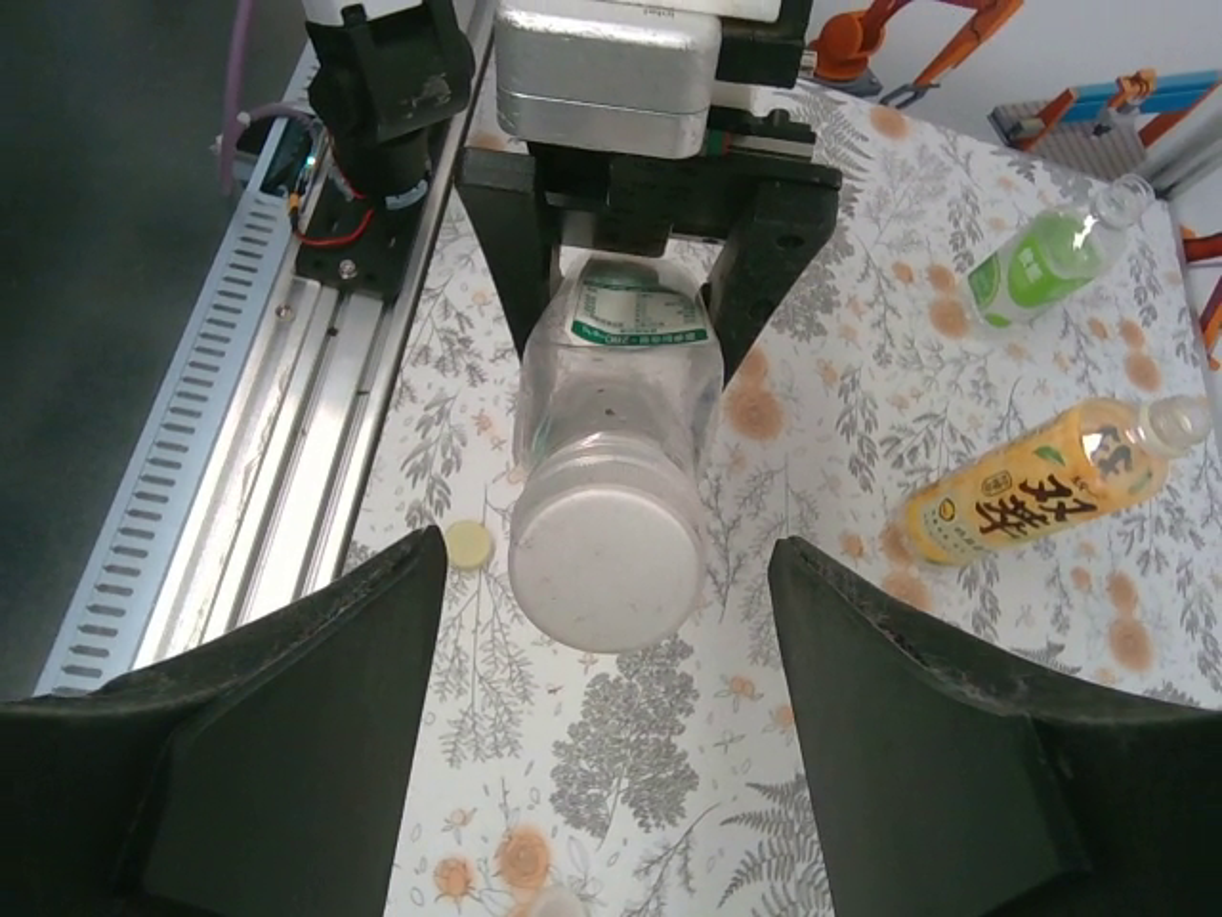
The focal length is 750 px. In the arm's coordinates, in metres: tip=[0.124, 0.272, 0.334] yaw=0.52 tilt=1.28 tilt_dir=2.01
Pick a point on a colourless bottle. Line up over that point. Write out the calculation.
Colourless bottle: pixel (611, 497)
Where the gripper would land: (605, 552)
Error right in the picture ≈ -0.002 m
Error up in the picture ≈ 0.008 m
Picture right, in the arm's axes = (cos(yaw), sin(yaw)) = (cos(0.52), sin(0.52)) = (0.868, 0.497)
Picture up, in the arm's axes = (-sin(yaw), cos(yaw)) = (-0.497, 0.868)
Move = error right × picture right + error up × picture up = -0.002 × (0.868, 0.497) + 0.008 × (-0.497, 0.868) = (-0.006, 0.006) m
New position = tip + move = (0.124, 0.272) + (-0.006, 0.006) = (0.118, 0.278) m
Distance to move = √((-0.006)² + 0.006²) = 0.008 m
Lined up already (within 0.02 m)? 0.008 < 0.02, so yes
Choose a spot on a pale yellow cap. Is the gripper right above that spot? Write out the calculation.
Pale yellow cap: pixel (464, 547)
Where the gripper would land: (605, 552)
Error right in the picture ≈ -0.006 m
Error up in the picture ≈ 0.090 m
Picture right, in the arm's axes = (cos(yaw), sin(yaw)) = (cos(0.52), sin(0.52)) = (0.868, 0.497)
Picture up, in the arm's axes = (-sin(yaw), cos(yaw)) = (-0.497, 0.868)
Move = error right × picture right + error up × picture up = -0.006 × (0.868, 0.497) + 0.090 × (-0.497, 0.868) = (-0.050, 0.075) m
New position = tip + move = (0.124, 0.272) + (-0.050, 0.075) = (0.074, 0.347) m
Distance to move = √((-0.050)² + 0.075²) = 0.090 m
Lined up (within 0.02 m)? 0.090 ≥ 0.02, so no
